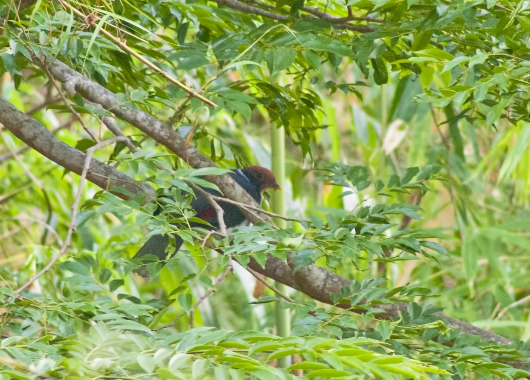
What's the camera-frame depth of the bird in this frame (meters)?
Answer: 2.1 metres from the camera.
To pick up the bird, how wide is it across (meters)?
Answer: Something like 0.1 metres.
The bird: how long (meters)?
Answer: About 0.4 metres.
